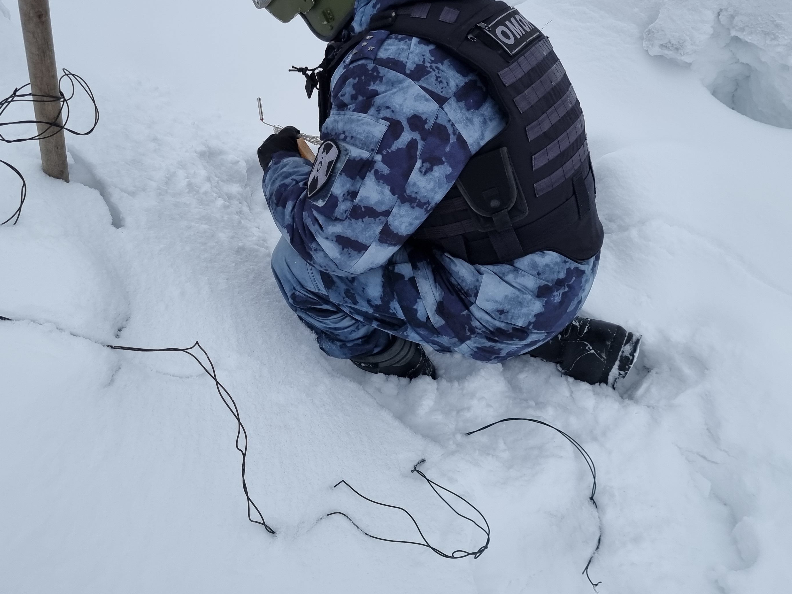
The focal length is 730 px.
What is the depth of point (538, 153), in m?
1.214
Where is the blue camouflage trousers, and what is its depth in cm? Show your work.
Pixel: (431, 312)
Opposite edges: (286, 301), (583, 303)
Apparent size = sqrt((583 - 286)^2 + (303 - 301)^2) = 297 px
True size: about 55.0 cm
Distance = focal length * true size / apparent size = 730 * 55.0 / 297 = 135.2 cm
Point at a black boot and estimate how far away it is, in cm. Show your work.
Pixel: (592, 351)
Opposite edges: (530, 350), (638, 352)
Apparent size = sqrt((638 - 530)^2 + (352 - 350)^2) = 108 px
True size: about 22.7 cm
Distance = focal length * true size / apparent size = 730 * 22.7 / 108 = 153.4 cm
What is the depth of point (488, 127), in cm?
119.7
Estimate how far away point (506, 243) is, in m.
1.272
